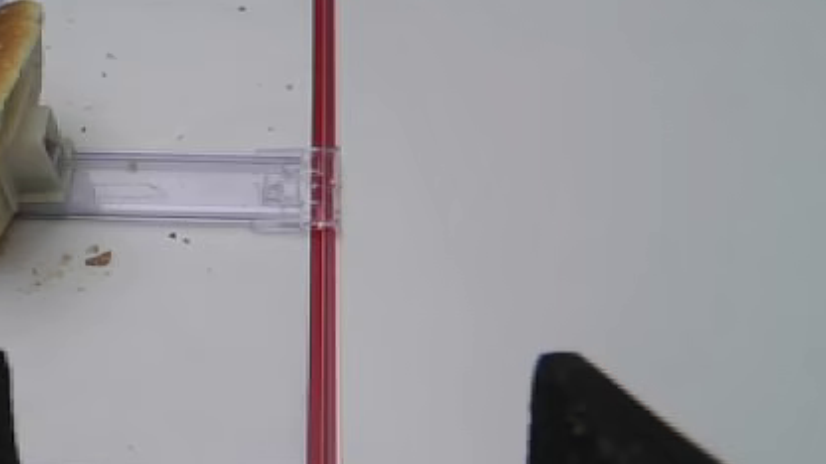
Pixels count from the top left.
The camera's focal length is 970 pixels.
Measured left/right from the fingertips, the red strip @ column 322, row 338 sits 2.1 centimeters to the right.
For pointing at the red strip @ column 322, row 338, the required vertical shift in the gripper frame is down.
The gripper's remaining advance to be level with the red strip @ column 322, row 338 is 22.0 centimeters.
